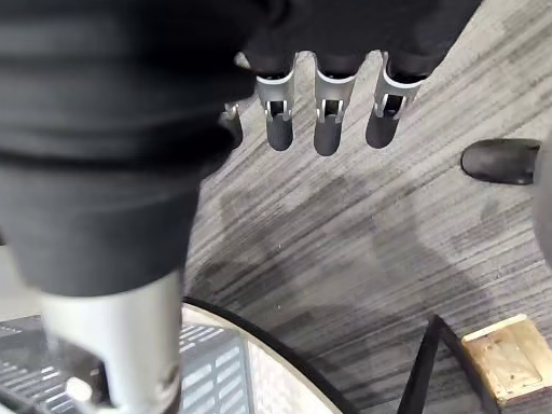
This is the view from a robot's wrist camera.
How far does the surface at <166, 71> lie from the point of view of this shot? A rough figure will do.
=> About 0.06 metres.
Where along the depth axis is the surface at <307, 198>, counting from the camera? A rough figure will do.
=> About 0.79 metres.
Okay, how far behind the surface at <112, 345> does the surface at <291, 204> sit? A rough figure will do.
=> About 0.73 metres.
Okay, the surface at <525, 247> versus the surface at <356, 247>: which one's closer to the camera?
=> The surface at <525, 247>.
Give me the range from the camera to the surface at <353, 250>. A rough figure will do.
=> About 0.74 metres.
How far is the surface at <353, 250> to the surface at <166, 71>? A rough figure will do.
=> About 0.73 metres.
